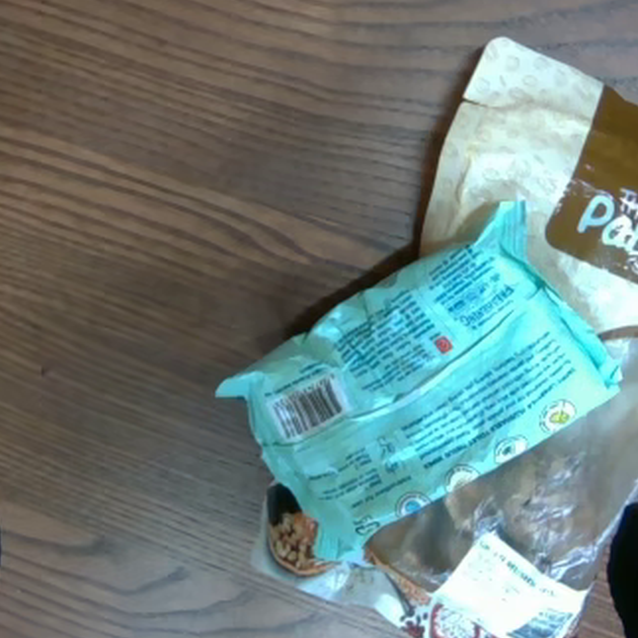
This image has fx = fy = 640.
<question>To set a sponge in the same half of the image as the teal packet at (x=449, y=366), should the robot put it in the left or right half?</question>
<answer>Right.</answer>
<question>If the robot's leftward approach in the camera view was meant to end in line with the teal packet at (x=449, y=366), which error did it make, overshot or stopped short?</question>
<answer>Overshot.</answer>
